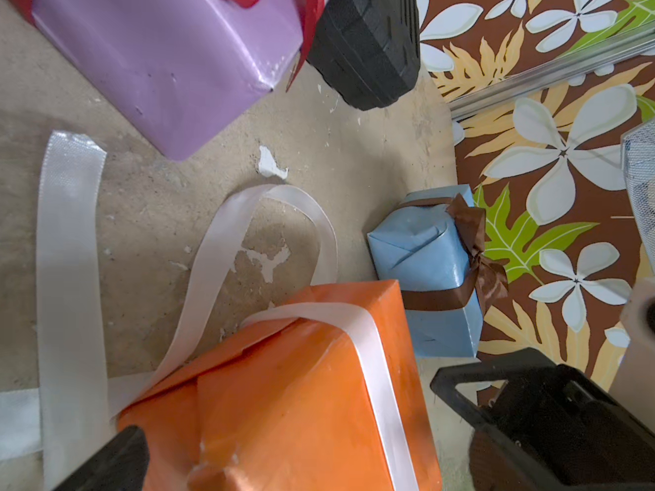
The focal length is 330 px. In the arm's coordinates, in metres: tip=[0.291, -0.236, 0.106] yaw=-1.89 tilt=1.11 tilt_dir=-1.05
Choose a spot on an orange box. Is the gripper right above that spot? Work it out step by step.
Orange box: at (268, 476)
Where the gripper would land: (277, 438)
Error right in the image ≈ -0.004 m
Error up in the image ≈ -0.009 m
Image right, in the arm's axes = (cos(yaw), sin(yaw)) = (cos(-1.89), sin(-1.89)) = (-0.314, -0.949)
Image up, in the arm's axes = (-sin(yaw), cos(yaw)) = (0.949, -0.314)
Move = error right × image right + error up × image up = -0.004 × (-0.314, -0.949) + (-0.009) × (0.949, -0.314) = (-0.007, 0.007) m
Goal = tip + move = (0.291, -0.236) + (-0.007, 0.007) = (0.284, -0.229) m
Distance to move = √((-0.007)² + 0.007²) = 0.010 m
Lined up (within 0.02 m)? 0.010 < 0.02, so yes
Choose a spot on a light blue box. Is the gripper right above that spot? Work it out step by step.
Light blue box: at (417, 249)
Where the gripper would land: (277, 438)
Error right in the image ≈ 0.207 m
Error up in the image ≈ 0.110 m
Image right, in the arm's axes = (cos(yaw), sin(yaw)) = (cos(-1.89), sin(-1.89)) = (-0.314, -0.949)
Image up, in the arm's axes = (-sin(yaw), cos(yaw)) = (0.949, -0.314)
Move = error right × image right + error up × image up = 0.207 × (-0.314, -0.949) + 0.110 × (0.949, -0.314) = (0.039, -0.231) m
Goal = tip + move = (0.291, -0.236) + (0.039, -0.231) = (0.330, -0.467) m
Distance to move = √(0.039² + (-0.231)²) = 0.234 m
Lined up (within 0.02 m)? 0.234 ≥ 0.02, so no
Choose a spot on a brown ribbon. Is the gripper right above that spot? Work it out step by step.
Brown ribbon: at (486, 280)
Where the gripper would land: (277, 438)
Error right in the image ≈ 0.314 m
Error up in the image ≈ 0.095 m
Image right, in the arm's axes = (cos(yaw), sin(yaw)) = (cos(-1.89), sin(-1.89)) = (-0.314, -0.949)
Image up, in the arm's axes = (-sin(yaw), cos(yaw)) = (0.949, -0.314)
Move = error right × image right + error up × image up = 0.314 × (-0.314, -0.949) + 0.095 × (0.949, -0.314) = (-0.008, -0.328) m
Goal = tip + move = (0.291, -0.236) + (-0.008, -0.328) = (0.283, -0.564) m
Distance to move = √((-0.008)² + (-0.328)²) = 0.328 m
Lined up (within 0.02 m)? 0.328 ≥ 0.02, so no
